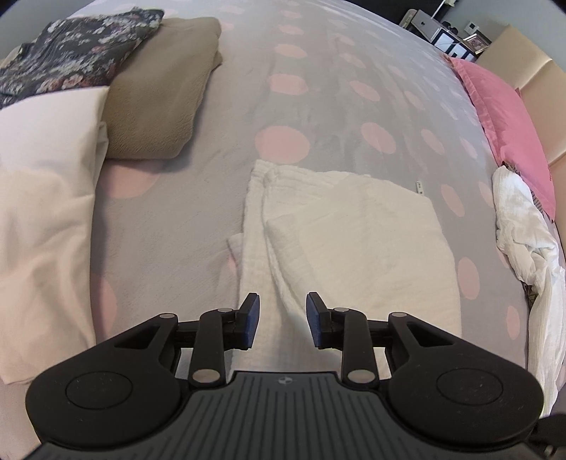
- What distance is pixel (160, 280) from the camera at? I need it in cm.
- About 21.5 cm.
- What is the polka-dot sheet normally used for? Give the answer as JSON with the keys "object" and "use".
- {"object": "polka-dot sheet", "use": "covering a bed"}
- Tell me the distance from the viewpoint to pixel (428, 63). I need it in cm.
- Approximately 78.5 cm.
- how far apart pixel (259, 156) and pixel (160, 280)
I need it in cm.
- ~17.9 cm
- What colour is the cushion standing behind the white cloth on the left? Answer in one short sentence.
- The cushion is brown.
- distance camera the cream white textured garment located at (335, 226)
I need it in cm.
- Maybe 25.8 cm.
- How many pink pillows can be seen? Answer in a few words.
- One pink pillow
